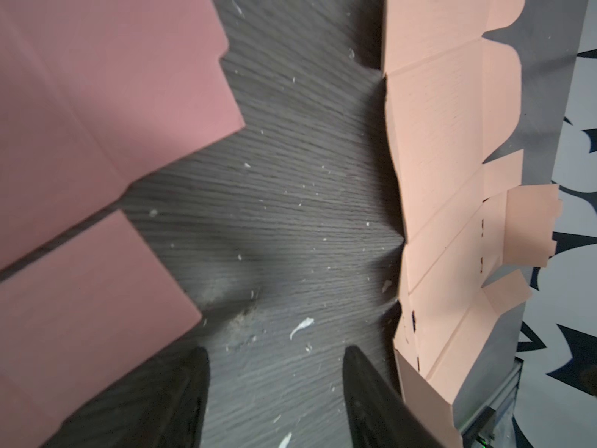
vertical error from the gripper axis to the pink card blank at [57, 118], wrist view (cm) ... 8.0 up
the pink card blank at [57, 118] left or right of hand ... left
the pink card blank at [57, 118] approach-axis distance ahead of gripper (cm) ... 0.7
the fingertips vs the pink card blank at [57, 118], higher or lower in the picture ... lower
